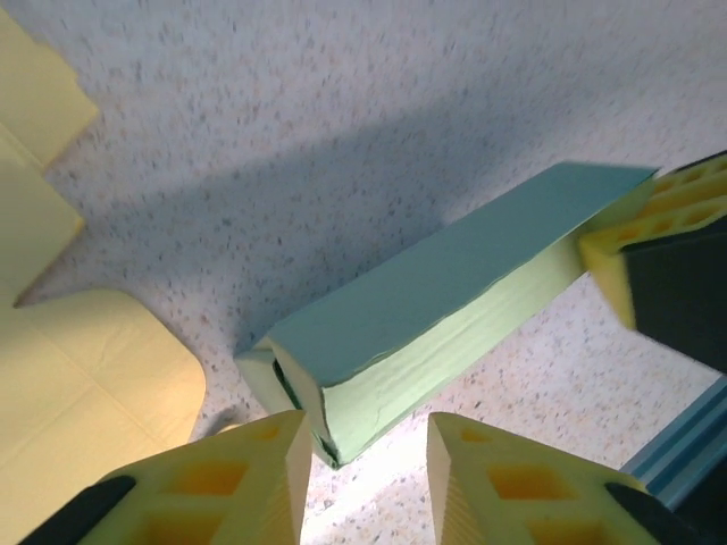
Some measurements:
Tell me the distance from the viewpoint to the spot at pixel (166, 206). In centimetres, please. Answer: The camera is 22.2 centimetres from the spot at pixel (166, 206).
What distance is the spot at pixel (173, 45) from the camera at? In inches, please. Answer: Maybe 9.2 inches.
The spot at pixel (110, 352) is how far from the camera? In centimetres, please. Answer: Approximately 19.9 centimetres.
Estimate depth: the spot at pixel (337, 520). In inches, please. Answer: 9.2 inches, roughly.
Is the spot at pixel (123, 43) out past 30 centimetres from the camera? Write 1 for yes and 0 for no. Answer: 0
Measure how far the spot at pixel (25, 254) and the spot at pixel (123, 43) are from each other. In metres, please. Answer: Estimated: 0.118 metres.
